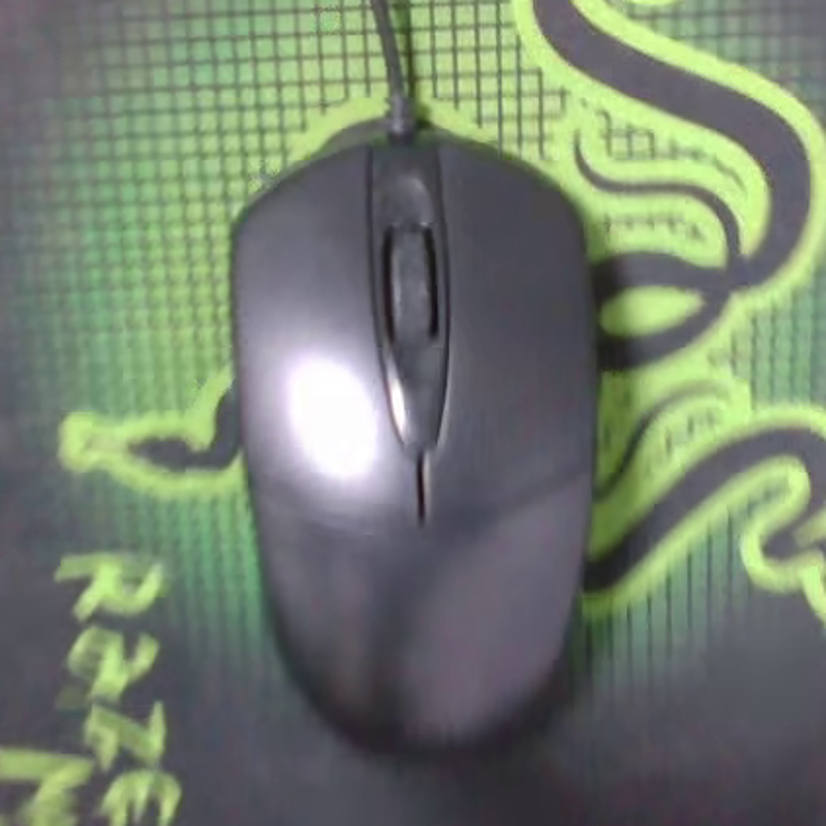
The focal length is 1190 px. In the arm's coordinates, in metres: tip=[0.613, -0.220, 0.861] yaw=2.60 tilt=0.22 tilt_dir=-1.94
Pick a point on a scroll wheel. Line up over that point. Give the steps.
Scroll wheel: pixel (413, 288)
Spot straight below the gripper: (394, 565)
Gap right in the picture ≈ 0.003 m
Gap up in the picture ≈ 0.042 m
Picture right, in the arm's axes = (cos(yaw), sin(yaw)) = (cos(2.60), sin(2.60)) = (-0.857, 0.516)
Picture up, in the arm's axes = (-sin(yaw), cos(yaw)) = (-0.516, -0.857)
Move = gap right × picture right + gap up × picture up = 0.003 × (-0.857, 0.516) + 0.042 × (-0.516, -0.857) = (-0.024, -0.034) m
Goal = tip + move = (0.613, -0.220) + (-0.024, -0.034) = (0.589, -0.254) m
Length of the move = √((-0.024)² + (-0.034)²) = 0.042 m
Already lined up (within 0.02 m)? 0.042 ≥ 0.02, so no
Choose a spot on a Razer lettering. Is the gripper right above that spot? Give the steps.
Razer lettering: pixel (141, 737)
Spot straight below the gripper: (394, 565)
Gap right in the picture ≈ -0.047 m
Gap up in the picture ≈ -0.046 m
Picture right, in the arm's axes = (cos(yaw), sin(yaw)) = (cos(2.60), sin(2.60)) = (-0.857, 0.516)
Picture up, in the arm's axes = (-sin(yaw), cos(yaw)) = (-0.516, -0.857)
Move = gap right × picture right + gap up × picture up = -0.047 × (-0.857, 0.516) + (-0.046) × (-0.516, -0.857) = (0.064, 0.015) m
Goal = tip + move = (0.613, -0.220) + (0.064, 0.015) = (0.677, -0.205) m
Length of the move = √(0.064² + 0.015²) = 0.066 m
Lined up (within 0.02 m)? 0.066 ≥ 0.02, so no
